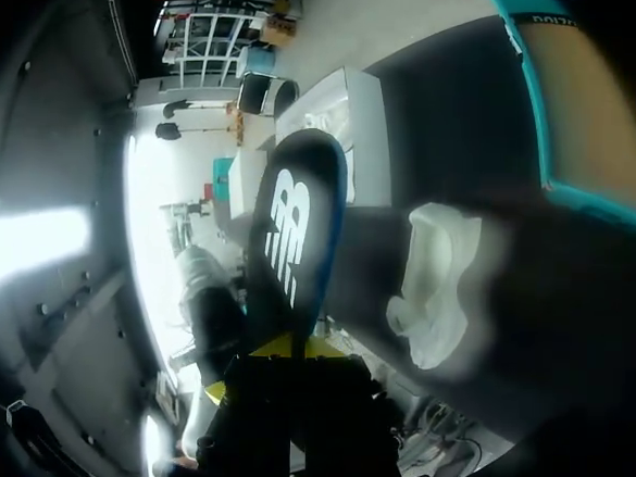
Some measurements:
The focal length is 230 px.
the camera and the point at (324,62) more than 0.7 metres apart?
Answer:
Yes.
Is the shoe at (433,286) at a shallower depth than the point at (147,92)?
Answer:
Yes.
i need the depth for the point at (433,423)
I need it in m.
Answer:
0.78 metres.
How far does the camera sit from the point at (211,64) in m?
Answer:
3.26 metres.
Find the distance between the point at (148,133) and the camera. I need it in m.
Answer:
3.26 metres.
